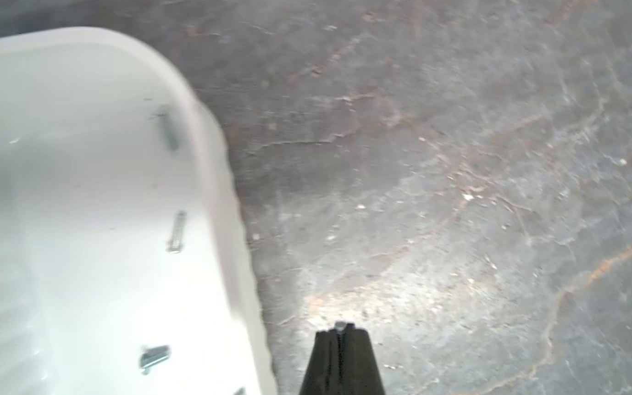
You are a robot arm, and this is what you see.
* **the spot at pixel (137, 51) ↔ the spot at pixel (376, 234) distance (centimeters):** 15.5
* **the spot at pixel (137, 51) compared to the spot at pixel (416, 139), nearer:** spot at pixel (137, 51)
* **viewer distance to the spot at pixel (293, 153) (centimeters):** 19.6
